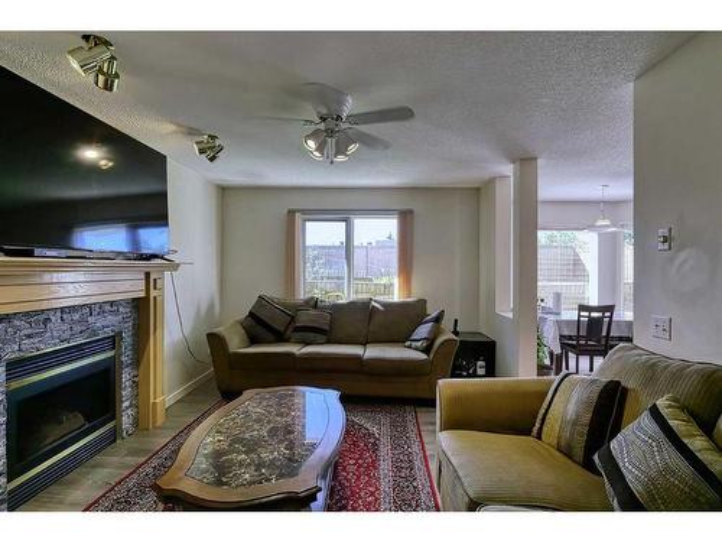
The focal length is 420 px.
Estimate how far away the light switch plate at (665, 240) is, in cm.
202.0
